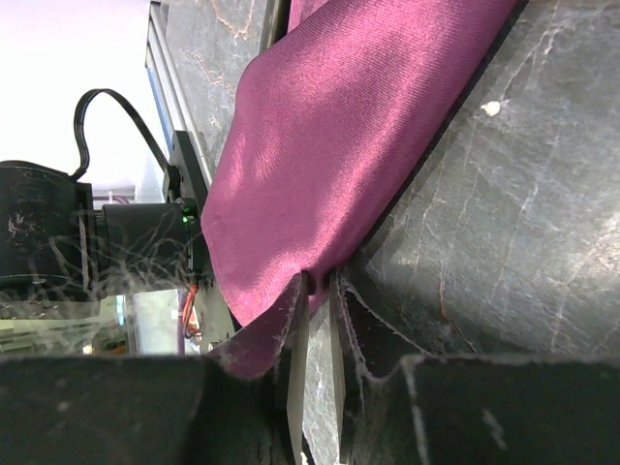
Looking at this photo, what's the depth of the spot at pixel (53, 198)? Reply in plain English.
Roughly 25cm.
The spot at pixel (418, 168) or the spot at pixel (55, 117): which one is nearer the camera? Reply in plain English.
The spot at pixel (418, 168), by the look of it.
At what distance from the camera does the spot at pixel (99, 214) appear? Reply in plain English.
28cm, roughly.
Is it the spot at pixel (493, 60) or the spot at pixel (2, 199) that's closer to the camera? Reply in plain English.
That would be the spot at pixel (493, 60).
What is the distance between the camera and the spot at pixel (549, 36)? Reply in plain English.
That's 8cm.
